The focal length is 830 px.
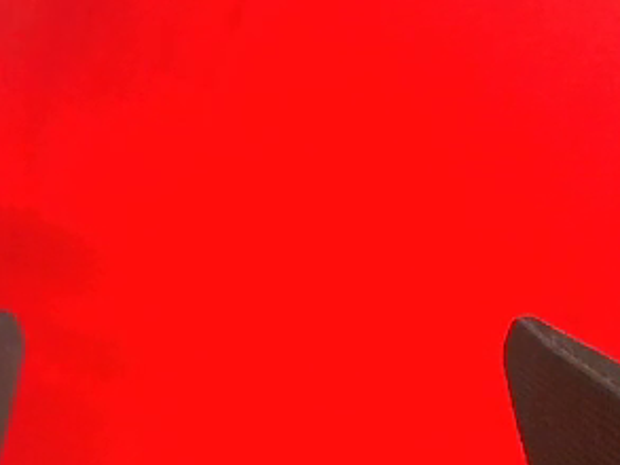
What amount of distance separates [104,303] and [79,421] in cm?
3.8

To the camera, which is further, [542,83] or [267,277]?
[542,83]

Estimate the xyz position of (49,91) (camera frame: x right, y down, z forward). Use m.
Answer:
(-0.075, -0.040, 0.234)

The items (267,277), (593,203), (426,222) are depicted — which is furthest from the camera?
(593,203)

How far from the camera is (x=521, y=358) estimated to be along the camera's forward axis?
5.66 inches

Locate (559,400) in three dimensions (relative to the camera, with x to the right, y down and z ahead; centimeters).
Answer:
(3.7, 2.5, 12.6)

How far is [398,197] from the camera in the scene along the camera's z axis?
292 mm

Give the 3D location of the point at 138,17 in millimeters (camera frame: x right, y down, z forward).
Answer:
(-51, -63, 242)

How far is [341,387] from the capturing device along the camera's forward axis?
29.4 centimetres

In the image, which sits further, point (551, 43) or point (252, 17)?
point (551, 43)

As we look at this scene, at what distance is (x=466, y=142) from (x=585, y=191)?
0.062 m

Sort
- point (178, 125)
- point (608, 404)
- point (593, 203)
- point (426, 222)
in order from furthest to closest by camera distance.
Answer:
point (593, 203) > point (426, 222) > point (178, 125) > point (608, 404)

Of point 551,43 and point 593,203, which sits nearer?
point 551,43

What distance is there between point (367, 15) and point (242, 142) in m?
0.061

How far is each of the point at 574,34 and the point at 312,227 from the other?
129 mm

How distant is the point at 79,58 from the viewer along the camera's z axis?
0.775 ft

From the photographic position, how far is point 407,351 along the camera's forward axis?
11.99 inches

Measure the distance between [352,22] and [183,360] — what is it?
123mm

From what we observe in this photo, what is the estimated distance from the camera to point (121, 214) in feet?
0.815

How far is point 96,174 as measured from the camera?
24.3cm

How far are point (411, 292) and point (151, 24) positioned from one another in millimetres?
131

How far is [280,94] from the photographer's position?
26.7cm

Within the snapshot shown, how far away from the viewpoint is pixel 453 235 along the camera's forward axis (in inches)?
12.04
